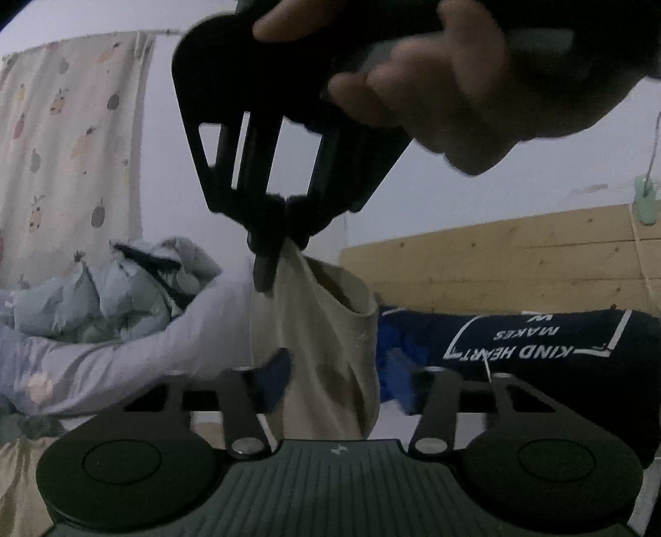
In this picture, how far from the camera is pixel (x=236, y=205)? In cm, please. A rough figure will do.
13 cm
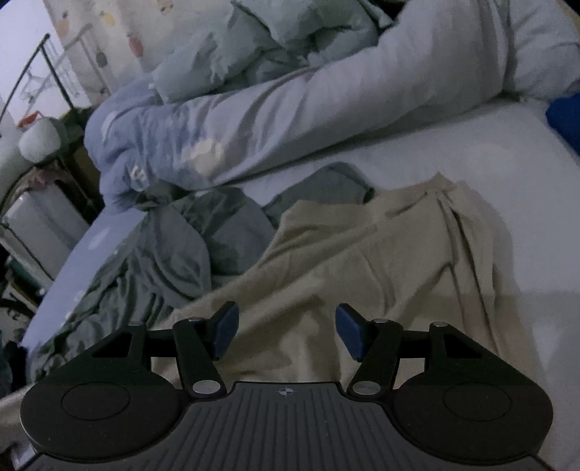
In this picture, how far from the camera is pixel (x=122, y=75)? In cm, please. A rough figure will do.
89 cm
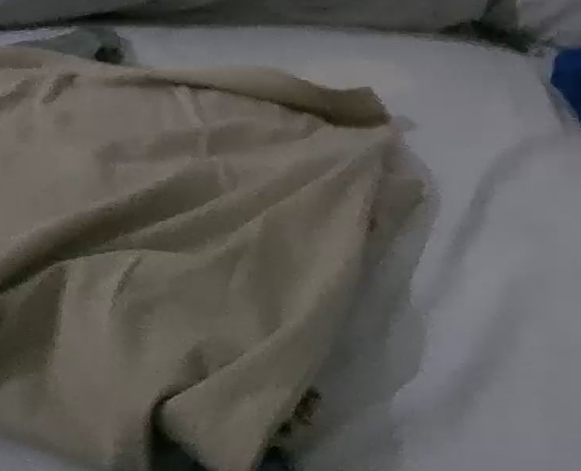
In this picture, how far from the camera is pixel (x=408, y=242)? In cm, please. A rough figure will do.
30 cm
